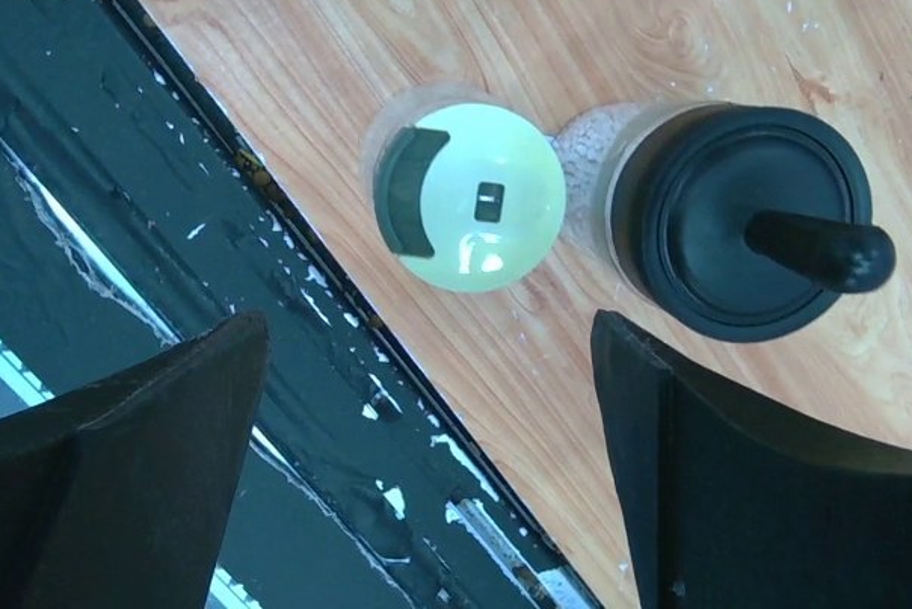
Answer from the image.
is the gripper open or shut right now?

the gripper is open.

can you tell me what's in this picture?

it's a top-down view of two containers, one with a pale green lid and one with a black lid, on a wood-grain surface beside a scuffed dark area, with dark gripper fingers at the bottom.

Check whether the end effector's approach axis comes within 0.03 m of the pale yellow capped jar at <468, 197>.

Yes.

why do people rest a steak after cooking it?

resting helps the meat hold on to more of its juices when you slice it.

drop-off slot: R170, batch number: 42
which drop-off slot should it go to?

slot R170

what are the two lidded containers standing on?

a wood-grain surface

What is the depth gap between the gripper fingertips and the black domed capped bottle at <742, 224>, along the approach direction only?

0.026 m.

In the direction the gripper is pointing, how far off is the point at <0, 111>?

0.111 m.

